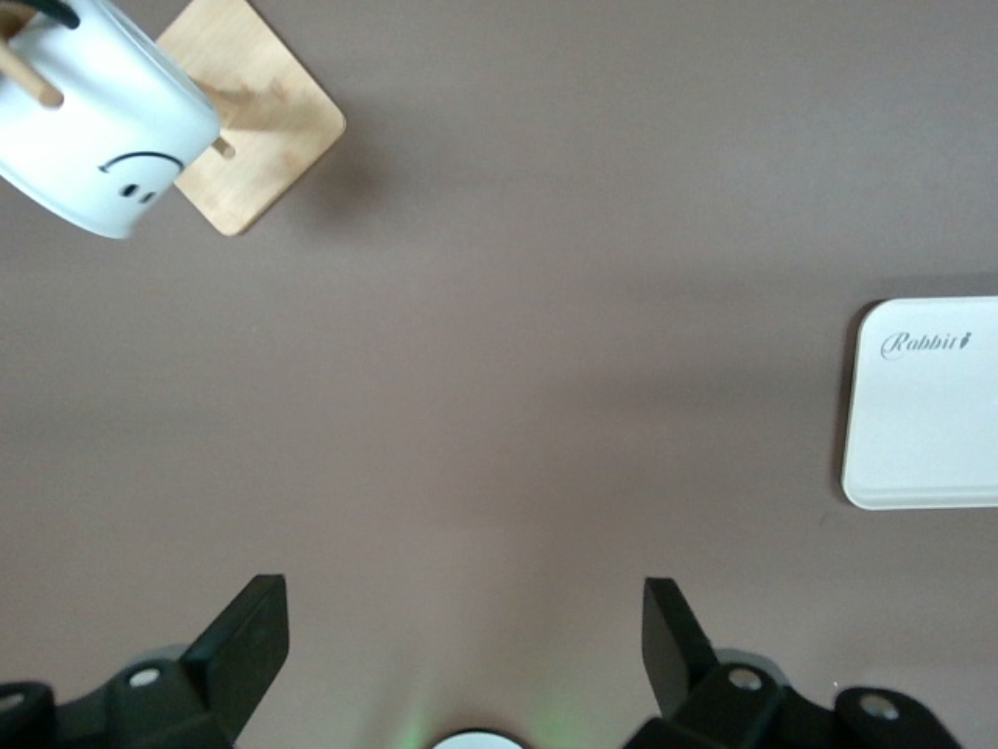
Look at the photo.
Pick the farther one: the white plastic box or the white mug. The white plastic box
